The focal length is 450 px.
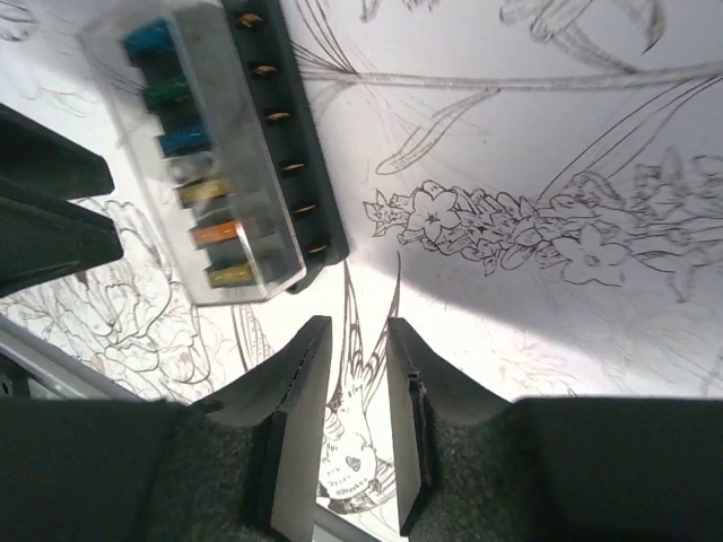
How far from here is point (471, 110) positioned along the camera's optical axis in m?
0.135

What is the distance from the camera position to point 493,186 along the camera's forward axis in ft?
0.461

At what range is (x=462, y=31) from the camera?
0.128 metres

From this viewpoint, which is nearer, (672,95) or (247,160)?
(672,95)

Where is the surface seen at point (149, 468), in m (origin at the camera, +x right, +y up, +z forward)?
(-0.016, -0.015, 0.033)

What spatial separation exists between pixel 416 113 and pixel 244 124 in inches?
2.15

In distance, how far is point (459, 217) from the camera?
14.9 cm

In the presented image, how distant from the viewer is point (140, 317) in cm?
24.3

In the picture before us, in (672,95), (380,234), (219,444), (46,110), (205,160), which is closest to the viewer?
(219,444)

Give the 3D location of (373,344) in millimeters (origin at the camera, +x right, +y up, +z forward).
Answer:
(3, -29, 183)

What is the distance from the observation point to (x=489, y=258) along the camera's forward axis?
14.9 centimetres

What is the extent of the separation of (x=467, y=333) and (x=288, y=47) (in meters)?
0.118

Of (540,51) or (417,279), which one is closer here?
(540,51)

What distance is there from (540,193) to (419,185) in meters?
0.039

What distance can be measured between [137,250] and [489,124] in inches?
7.12

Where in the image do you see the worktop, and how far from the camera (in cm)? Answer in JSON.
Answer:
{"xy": [508, 102], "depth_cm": 13.0}

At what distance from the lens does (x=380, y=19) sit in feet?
0.446

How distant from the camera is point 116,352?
0.874 ft
